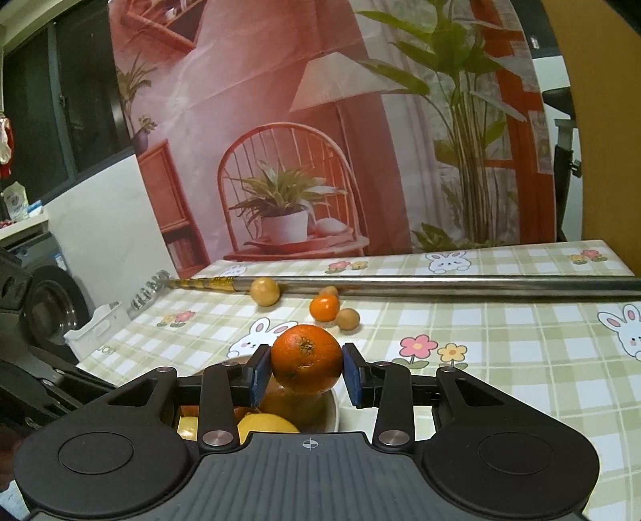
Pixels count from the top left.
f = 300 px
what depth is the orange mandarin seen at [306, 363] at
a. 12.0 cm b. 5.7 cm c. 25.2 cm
a.
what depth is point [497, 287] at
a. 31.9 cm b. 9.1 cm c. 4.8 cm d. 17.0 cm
a.
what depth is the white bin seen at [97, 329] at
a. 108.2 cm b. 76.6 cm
a.
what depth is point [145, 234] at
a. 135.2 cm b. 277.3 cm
a.
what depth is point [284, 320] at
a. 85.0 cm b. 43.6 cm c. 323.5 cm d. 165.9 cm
b.
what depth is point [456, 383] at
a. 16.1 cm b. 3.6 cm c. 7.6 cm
c.
